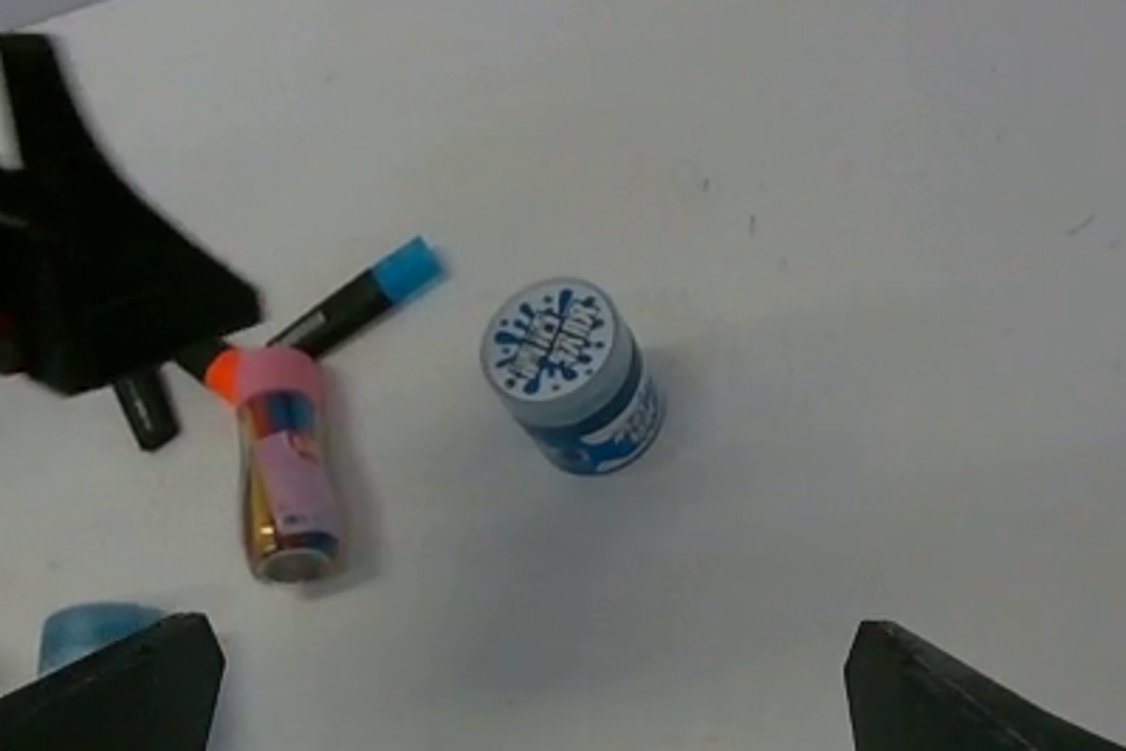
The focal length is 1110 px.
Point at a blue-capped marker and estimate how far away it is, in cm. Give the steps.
Location: (410, 269)
Opposite edges: (294, 346), (436, 253)
Apparent span = sqrt((436 - 294)^2 + (346 - 253)^2) = 170 px
True span ≈ 9.1 cm
Distance from the camera = focal length * true span / apparent span = 1110 * 9.1 / 170 = 59.4 cm
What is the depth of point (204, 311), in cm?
36.5
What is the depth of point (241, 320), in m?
0.379
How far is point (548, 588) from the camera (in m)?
0.503
